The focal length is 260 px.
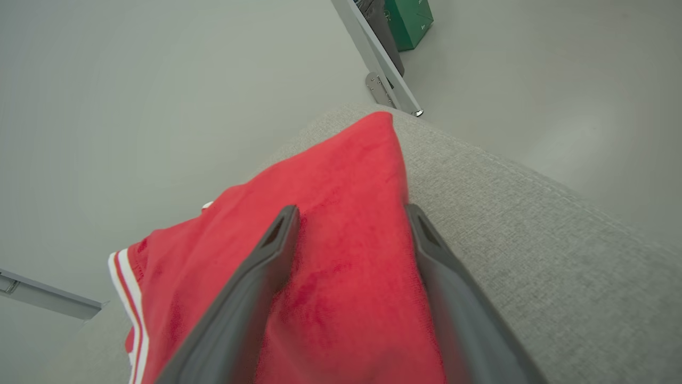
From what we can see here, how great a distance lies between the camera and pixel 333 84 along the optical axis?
53.5 cm

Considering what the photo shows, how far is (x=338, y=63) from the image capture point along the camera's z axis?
20.42 inches

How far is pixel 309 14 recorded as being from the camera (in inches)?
17.88

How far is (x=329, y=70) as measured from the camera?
51.7 cm

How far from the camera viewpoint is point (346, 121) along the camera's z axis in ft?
0.829
